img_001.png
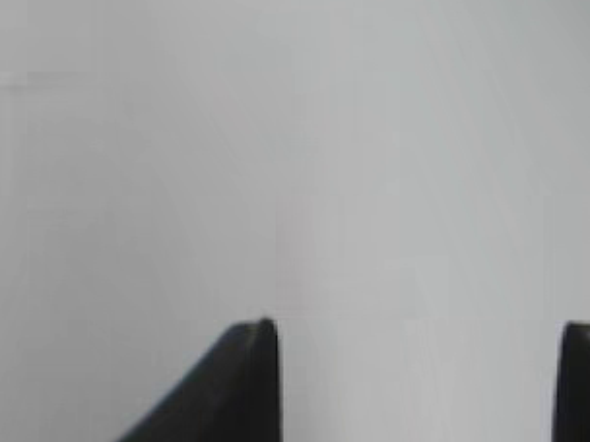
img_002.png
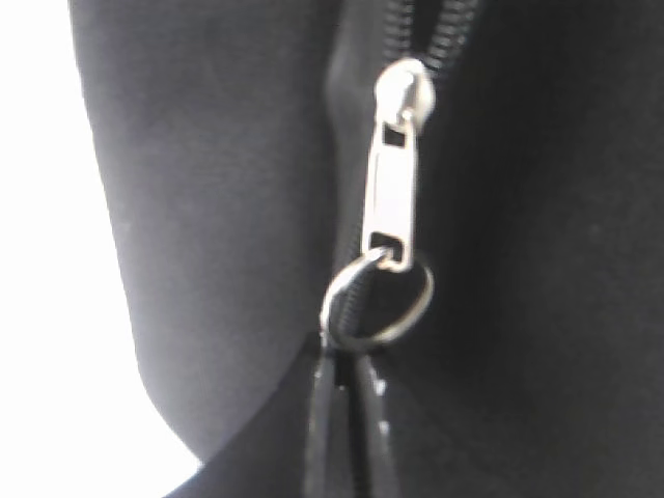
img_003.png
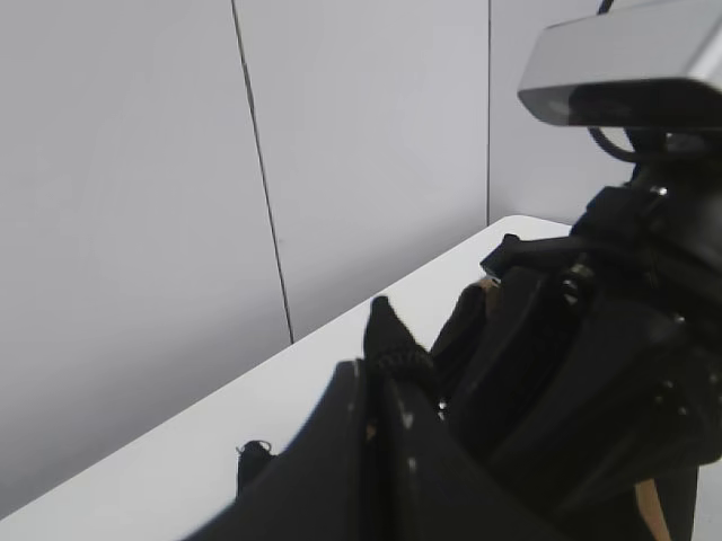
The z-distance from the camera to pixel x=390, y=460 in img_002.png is 70 mm.
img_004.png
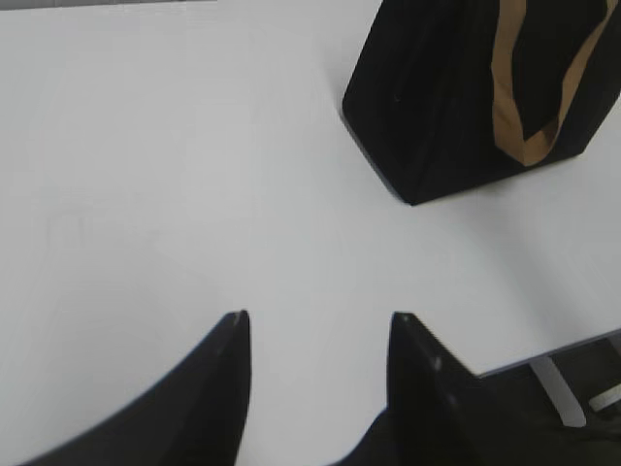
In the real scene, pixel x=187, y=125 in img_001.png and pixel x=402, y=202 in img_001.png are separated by 81 mm, point to point.
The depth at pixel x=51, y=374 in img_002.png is 194 mm.
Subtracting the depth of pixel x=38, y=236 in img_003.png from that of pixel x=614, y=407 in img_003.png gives -314 mm.
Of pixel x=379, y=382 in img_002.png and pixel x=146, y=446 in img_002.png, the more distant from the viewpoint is pixel x=146, y=446 in img_002.png.
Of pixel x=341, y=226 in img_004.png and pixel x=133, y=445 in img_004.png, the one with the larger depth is pixel x=341, y=226 in img_004.png.
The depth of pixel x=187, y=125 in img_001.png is 342 mm.
